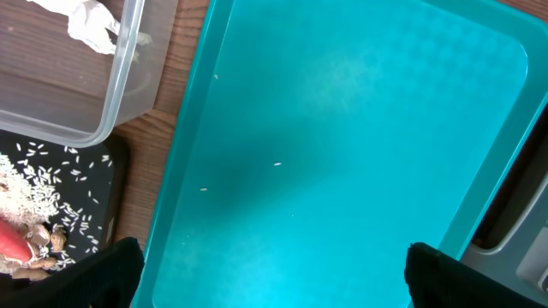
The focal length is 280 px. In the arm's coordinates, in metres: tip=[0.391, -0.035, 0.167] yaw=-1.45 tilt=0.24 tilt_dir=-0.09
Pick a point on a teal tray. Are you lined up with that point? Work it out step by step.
Teal tray: at (378, 93)
Where the gripper would land: (264, 151)
Offset right in the picture ≈ 0.103 m
Offset up in the picture ≈ 0.054 m
Picture right, in the arm's axes = (cos(yaw), sin(yaw)) = (cos(-1.45), sin(-1.45)) = (0.121, -0.993)
Picture up, in the arm's axes = (-sin(yaw), cos(yaw)) = (0.993, 0.121)
Move = offset right × picture right + offset up × picture up = 0.103 × (0.121, -0.993) + 0.054 × (0.993, 0.121) = (0.066, -0.096) m
Goal = tip + move = (0.391, -0.035) + (0.066, -0.096) = (0.457, -0.131) m
Length of the move = √(0.066² + (-0.096)²) = 0.116 m
Lined up (within 0.02 m)? 0.116 ≥ 0.02, so no
